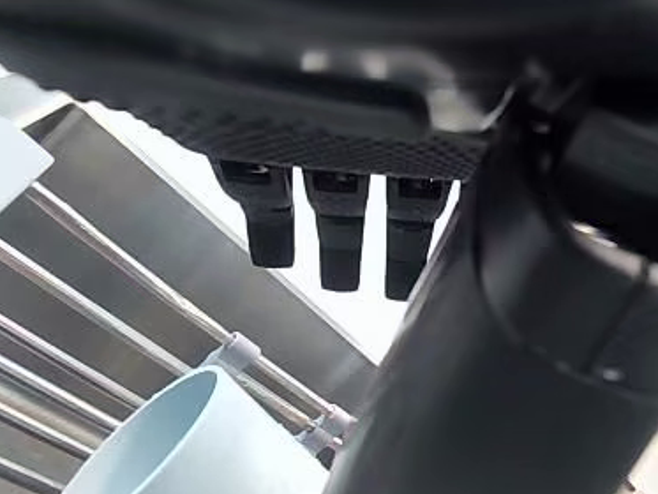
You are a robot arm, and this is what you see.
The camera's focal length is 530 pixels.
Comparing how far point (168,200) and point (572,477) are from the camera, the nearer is point (572,477).
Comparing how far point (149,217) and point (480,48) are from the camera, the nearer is point (480,48).
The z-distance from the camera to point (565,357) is 5.6cm.
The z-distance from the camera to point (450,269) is 6.5cm.
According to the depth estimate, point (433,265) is 7.0cm from the camera.
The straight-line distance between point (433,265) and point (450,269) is 0.6cm.
